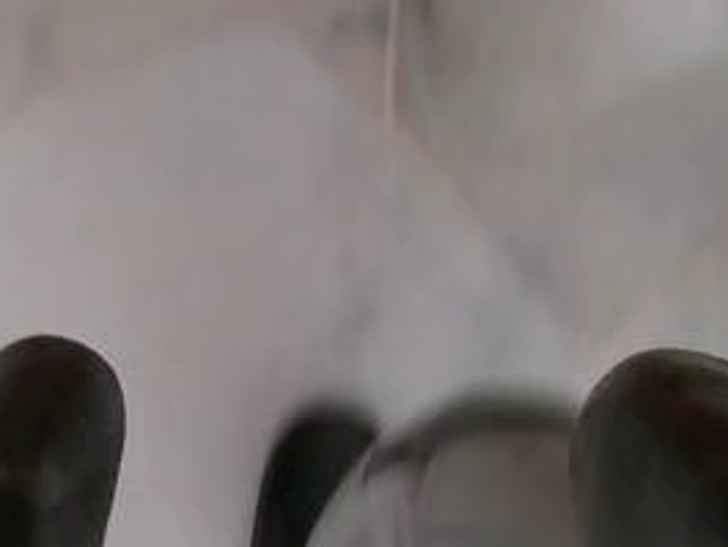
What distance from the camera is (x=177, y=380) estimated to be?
601 mm

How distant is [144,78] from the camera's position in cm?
60.6

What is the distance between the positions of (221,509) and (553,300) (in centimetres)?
22.0

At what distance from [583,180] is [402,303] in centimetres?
12.5

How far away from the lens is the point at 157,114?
60.6 cm

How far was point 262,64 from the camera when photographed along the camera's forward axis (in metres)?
0.617

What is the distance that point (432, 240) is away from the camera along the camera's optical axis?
63.1 cm

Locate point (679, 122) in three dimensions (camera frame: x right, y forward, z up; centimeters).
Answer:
(17.7, 66.2, 8.4)

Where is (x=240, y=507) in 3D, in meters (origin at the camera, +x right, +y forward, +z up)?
(-0.069, 0.603, -0.129)

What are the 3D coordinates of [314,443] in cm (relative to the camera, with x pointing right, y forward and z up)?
(-2.9, 60.8, -9.4)

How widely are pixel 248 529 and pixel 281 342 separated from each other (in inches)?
4.12

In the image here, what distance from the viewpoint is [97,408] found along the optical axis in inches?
3.85

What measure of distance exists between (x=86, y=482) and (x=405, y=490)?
191 mm

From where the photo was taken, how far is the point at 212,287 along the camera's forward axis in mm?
607

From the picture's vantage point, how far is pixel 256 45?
2.026 feet

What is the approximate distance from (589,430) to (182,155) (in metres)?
0.521

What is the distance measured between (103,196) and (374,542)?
36.0 centimetres

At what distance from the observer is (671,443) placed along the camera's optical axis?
0.293ft
